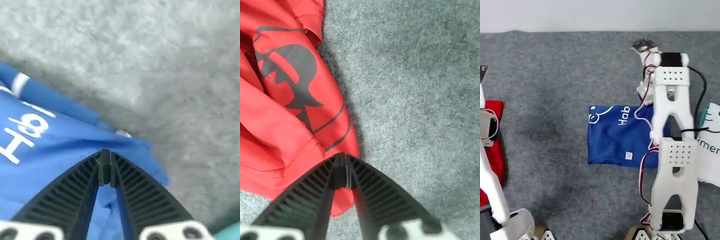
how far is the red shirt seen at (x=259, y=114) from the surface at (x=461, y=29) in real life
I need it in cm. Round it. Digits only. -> 19
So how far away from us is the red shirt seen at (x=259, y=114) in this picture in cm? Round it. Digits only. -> 19
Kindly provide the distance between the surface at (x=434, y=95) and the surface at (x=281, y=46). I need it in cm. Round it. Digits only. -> 15
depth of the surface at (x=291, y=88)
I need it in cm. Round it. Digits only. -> 20
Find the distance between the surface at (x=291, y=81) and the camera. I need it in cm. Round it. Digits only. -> 20
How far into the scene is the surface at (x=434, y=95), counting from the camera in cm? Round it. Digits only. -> 22
